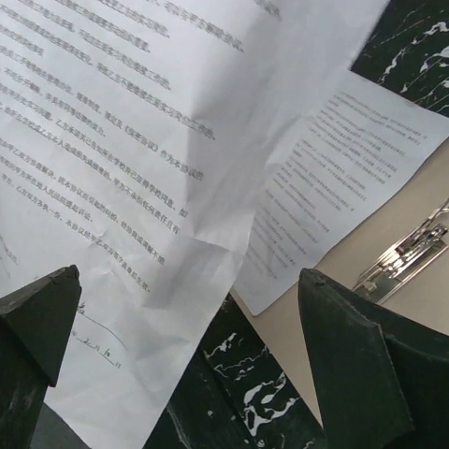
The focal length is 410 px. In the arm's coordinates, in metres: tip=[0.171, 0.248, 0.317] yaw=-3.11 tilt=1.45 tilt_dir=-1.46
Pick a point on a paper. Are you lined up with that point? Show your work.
Paper: at (364, 147)
Spot straight below the gripper: (377, 391)
Offset right in the picture ~ 0.047 m (measured parallel to the ground, though from here the point appears left of the landing spot)
Offset up in the picture ~ 0.261 m
Picture right, in the arm's axes = (cos(yaw), sin(yaw)) = (cos(-3.11), sin(-3.11)) = (-1.000, -0.032)
Picture up, in the arm's axes = (-sin(yaw), cos(yaw)) = (0.032, -1.000)
Move = offset right * picture right + offset up * picture up = 0.047 * (-1.000, -0.032) + 0.261 * (0.032, -1.000) = (-0.039, -0.263) m
New position = tip + move = (0.171, 0.248) + (-0.039, -0.263) = (0.132, -0.015) m
Length of the move = sqrt((-0.039)**2 + (-0.263)**2) = 0.266 m
Lined up (within 0.02 m)? 0.266 >= 0.02, so no
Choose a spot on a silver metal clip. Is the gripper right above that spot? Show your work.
Silver metal clip: at (416, 250)
Spot straight below the gripper: (377, 391)
Offset right in the picture ~ 0.066 m
Offset up in the picture ~ 0.123 m
Picture right, in the arm's axes = (cos(yaw), sin(yaw)) = (cos(-3.11), sin(-3.11)) = (-1.000, -0.032)
Picture up, in the arm's axes = (-sin(yaw), cos(yaw)) = (0.032, -1.000)
Move = offset right * picture right + offset up * picture up = 0.066 * (-1.000, -0.032) + 0.123 * (0.032, -1.000) = (-0.062, -0.125) m
New position = tip + move = (0.171, 0.248) + (-0.062, -0.125) = (0.109, 0.123) m
Length of the move = sqrt((-0.062)**2 + (-0.125)**2) = 0.140 m
Lined up (within 0.02 m)? 0.140 >= 0.02, so no
